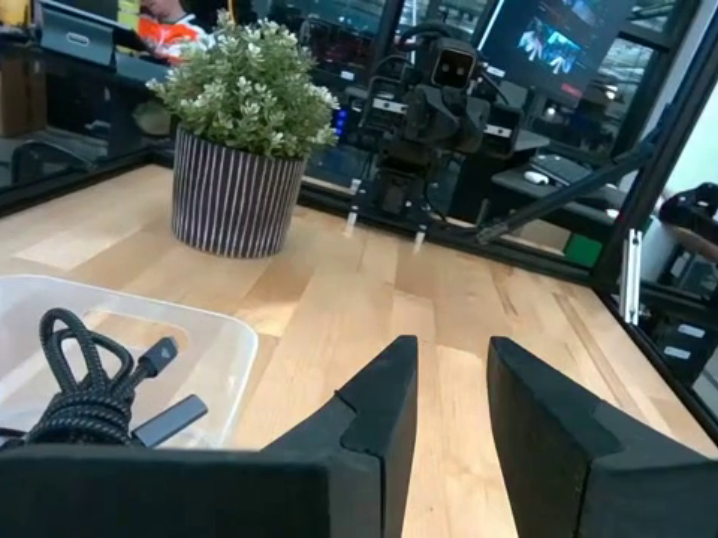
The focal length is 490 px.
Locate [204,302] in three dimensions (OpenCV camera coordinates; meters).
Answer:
(-0.139, 0.031, 0.456)

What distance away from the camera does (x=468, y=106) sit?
572 millimetres

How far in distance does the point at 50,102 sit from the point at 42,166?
3.161m

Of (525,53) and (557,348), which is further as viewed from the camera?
(525,53)

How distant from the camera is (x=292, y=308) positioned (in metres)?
0.485

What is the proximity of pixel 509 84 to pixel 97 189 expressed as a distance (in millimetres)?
917

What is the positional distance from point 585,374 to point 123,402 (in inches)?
17.64

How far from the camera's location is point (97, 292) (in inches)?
11.29

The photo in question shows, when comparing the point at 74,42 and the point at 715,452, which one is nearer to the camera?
the point at 715,452

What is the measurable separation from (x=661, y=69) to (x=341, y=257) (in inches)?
136.90

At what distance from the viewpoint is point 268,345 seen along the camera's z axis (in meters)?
0.423

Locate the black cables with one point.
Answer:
(83, 392)

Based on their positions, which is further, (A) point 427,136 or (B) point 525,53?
(B) point 525,53

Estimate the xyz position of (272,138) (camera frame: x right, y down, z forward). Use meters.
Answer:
(-0.081, -0.126, 0.480)

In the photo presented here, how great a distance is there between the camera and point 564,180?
1.160 meters

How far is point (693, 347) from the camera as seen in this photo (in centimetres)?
78.4

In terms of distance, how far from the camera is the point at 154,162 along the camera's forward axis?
760 mm

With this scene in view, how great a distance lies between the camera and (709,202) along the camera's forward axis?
2.305 ft
